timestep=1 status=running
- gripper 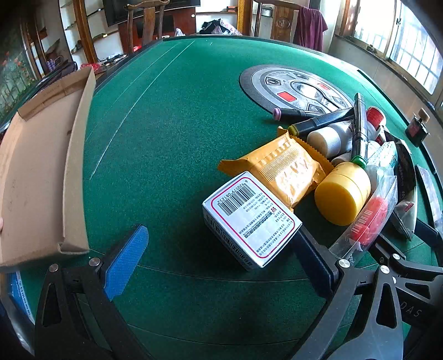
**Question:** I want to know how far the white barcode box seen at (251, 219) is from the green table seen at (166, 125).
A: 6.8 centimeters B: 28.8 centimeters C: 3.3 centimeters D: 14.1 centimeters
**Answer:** D: 14.1 centimeters

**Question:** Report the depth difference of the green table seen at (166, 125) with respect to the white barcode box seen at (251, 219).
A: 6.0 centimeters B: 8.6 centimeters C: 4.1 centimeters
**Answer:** B: 8.6 centimeters

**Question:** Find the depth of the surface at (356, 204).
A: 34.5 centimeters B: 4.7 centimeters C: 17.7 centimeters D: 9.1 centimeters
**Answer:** D: 9.1 centimeters

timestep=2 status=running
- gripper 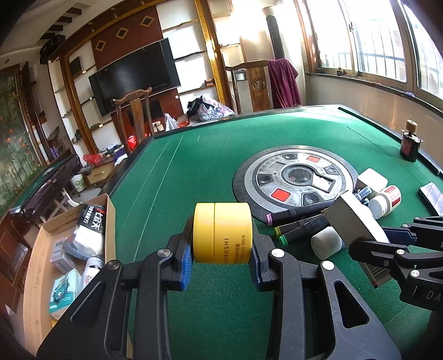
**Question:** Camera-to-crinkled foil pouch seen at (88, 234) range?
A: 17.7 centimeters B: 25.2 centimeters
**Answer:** A: 17.7 centimeters

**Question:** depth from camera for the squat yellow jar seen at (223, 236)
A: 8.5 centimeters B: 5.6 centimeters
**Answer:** A: 8.5 centimeters

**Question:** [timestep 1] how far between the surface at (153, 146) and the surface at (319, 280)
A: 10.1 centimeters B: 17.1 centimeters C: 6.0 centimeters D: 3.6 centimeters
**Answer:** B: 17.1 centimeters

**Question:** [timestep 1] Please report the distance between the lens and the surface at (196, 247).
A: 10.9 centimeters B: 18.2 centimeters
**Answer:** A: 10.9 centimeters

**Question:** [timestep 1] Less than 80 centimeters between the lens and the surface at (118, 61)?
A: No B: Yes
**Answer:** A: No

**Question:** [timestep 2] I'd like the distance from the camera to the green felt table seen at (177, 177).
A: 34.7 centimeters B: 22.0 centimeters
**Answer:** A: 34.7 centimeters

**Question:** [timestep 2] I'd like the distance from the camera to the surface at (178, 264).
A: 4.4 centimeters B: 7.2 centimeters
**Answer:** B: 7.2 centimeters

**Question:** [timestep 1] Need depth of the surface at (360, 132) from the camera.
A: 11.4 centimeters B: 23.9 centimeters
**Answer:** A: 11.4 centimeters

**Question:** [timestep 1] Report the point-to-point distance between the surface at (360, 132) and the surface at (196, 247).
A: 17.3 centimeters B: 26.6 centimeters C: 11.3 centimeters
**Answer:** A: 17.3 centimeters

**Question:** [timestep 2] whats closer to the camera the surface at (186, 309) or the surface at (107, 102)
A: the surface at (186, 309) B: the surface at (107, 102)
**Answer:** A: the surface at (186, 309)

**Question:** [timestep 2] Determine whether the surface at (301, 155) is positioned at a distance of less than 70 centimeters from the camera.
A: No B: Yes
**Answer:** B: Yes

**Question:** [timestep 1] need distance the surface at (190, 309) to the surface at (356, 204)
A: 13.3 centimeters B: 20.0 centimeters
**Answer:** A: 13.3 centimeters

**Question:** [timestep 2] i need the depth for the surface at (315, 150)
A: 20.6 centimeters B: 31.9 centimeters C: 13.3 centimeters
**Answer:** B: 31.9 centimeters

